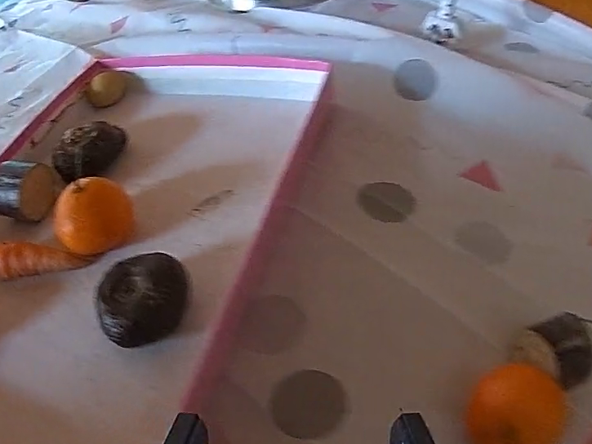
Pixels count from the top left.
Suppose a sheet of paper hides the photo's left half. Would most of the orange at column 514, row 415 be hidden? No.
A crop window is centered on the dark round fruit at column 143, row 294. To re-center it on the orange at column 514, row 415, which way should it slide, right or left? Right.
